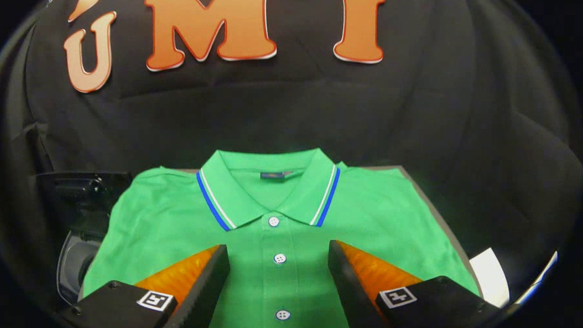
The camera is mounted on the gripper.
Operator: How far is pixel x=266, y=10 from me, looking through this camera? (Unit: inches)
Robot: approximately 17.2 inches
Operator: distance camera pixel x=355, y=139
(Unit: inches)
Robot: approximately 28.2 inches
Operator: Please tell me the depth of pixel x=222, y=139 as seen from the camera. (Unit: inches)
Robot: approximately 25.4 inches
